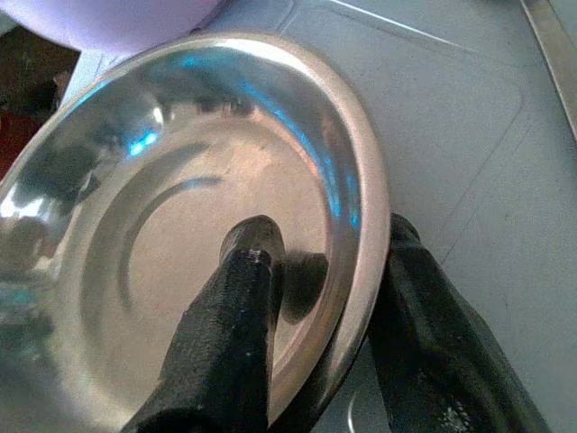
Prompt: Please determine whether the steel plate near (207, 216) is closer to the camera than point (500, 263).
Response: no

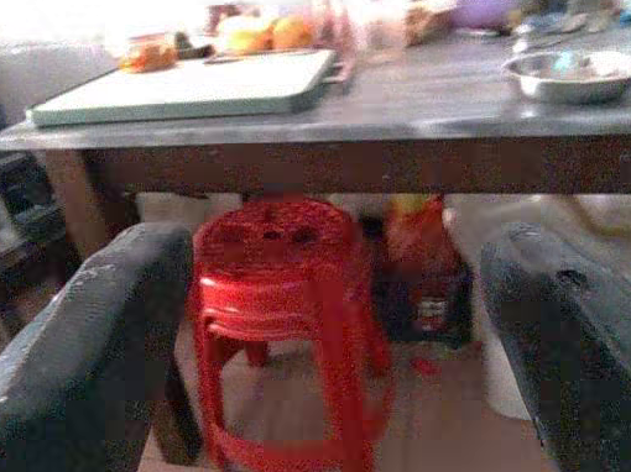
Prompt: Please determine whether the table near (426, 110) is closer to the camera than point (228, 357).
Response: yes

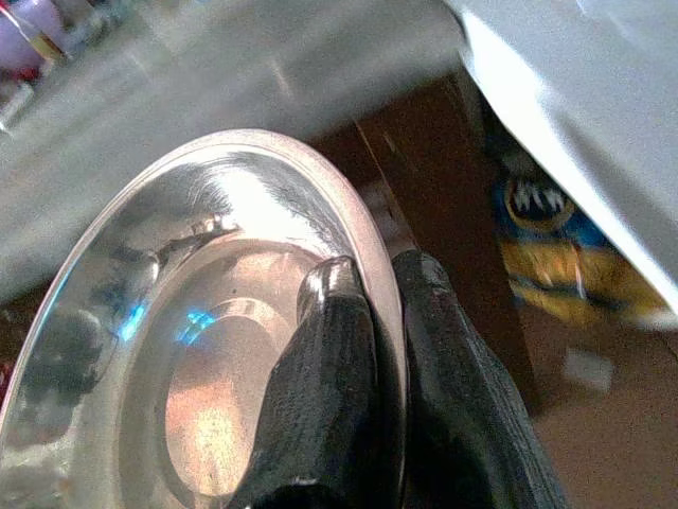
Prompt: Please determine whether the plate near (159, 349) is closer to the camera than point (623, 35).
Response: no

